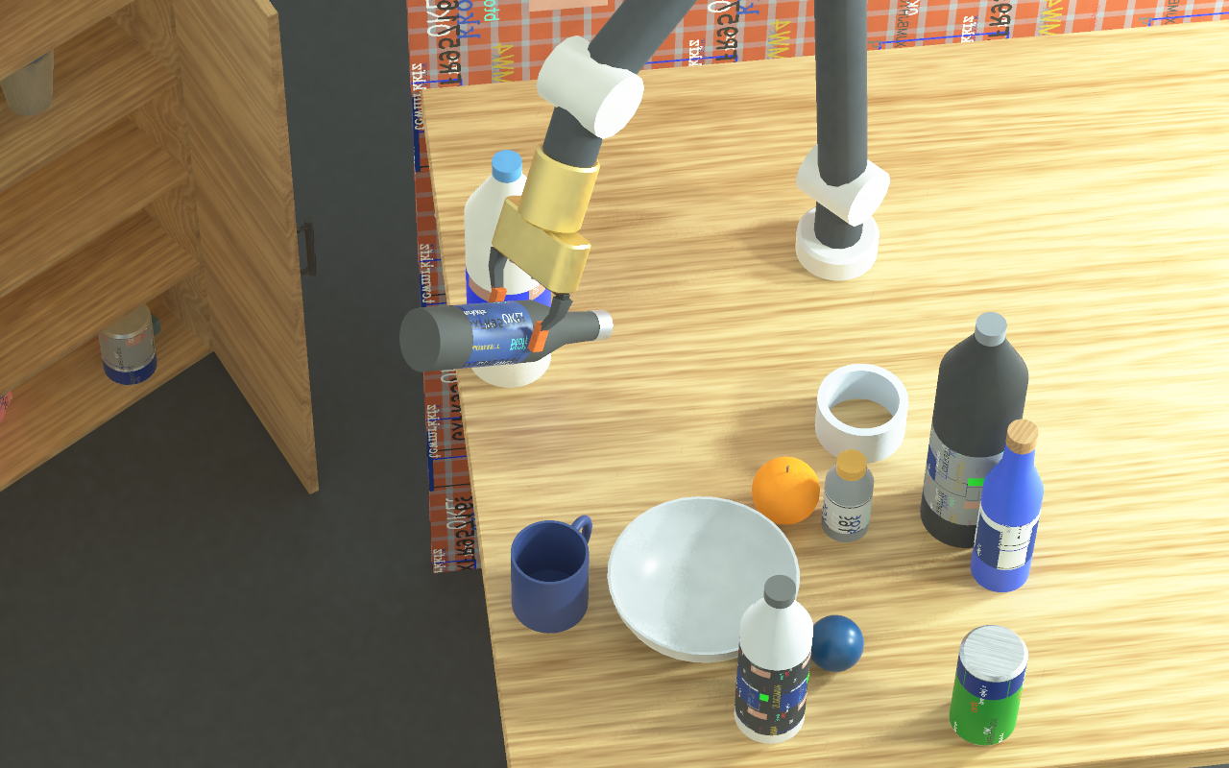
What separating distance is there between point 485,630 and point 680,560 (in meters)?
1.132

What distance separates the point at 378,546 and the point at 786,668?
1.480 meters

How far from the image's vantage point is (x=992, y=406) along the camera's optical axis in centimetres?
356.0

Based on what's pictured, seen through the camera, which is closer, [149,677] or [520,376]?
[520,376]

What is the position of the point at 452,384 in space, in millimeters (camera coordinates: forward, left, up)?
(4554, 201, -1)

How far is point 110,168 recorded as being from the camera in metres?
4.794

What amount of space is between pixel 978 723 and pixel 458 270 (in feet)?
2.612

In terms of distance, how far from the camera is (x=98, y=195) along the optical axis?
4.766 m

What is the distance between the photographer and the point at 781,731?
3582 millimetres

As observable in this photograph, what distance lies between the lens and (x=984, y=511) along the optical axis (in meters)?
3.631

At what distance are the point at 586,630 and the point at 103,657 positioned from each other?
50.38 inches

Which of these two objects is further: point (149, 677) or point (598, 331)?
point (149, 677)

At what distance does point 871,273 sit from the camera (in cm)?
396.6

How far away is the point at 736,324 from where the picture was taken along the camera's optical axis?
154.31 inches

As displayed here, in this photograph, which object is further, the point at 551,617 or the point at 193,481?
the point at 193,481

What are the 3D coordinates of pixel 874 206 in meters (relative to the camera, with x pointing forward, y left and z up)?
(3.898, -0.276, 0.188)

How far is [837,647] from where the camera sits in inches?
142.08
